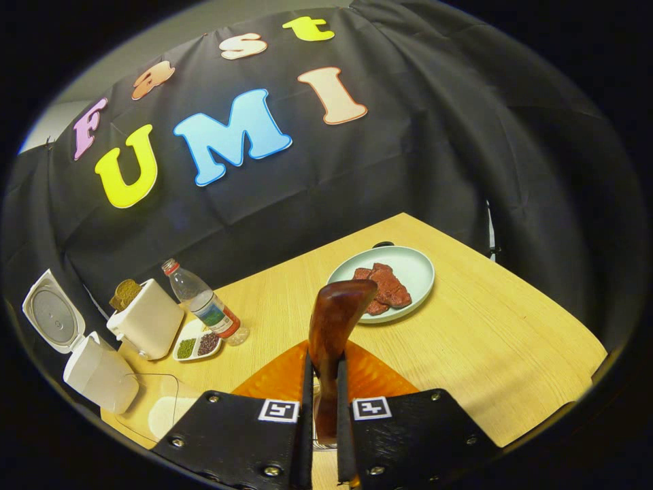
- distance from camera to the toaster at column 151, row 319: 392 millimeters
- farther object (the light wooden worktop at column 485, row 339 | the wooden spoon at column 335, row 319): the light wooden worktop
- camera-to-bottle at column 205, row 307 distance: 331 millimeters
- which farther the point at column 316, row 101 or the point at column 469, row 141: the point at column 316, row 101
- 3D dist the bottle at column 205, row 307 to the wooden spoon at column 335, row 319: 334 millimeters
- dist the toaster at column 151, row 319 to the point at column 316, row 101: 888 millimeters
